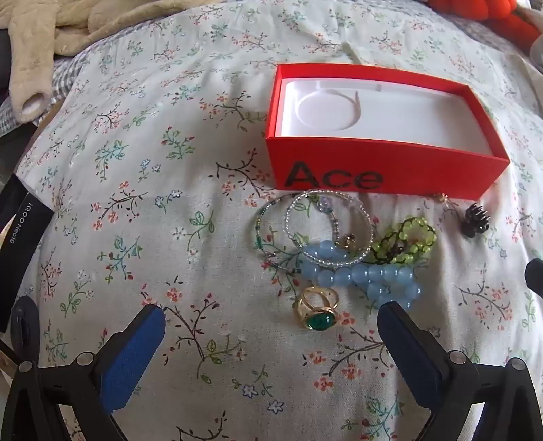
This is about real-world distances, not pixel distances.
As the crow flies, the spot at (231, 113) to the spot at (247, 237) is 13.5 cm.
As the crow flies, the spot at (246, 236) to the spot at (170, 137) is 13.7 cm.
As the crow flies, the spot at (120, 221) to the spot at (417, 358) is 22.3 cm.
In camera coordinates, the spot at (434, 359) has a depth of 6.1 cm.
The range from the camera to the spot at (170, 137) is 22.4 cm.
Measured from the camera, the spot at (246, 236) is 17.7 cm away.
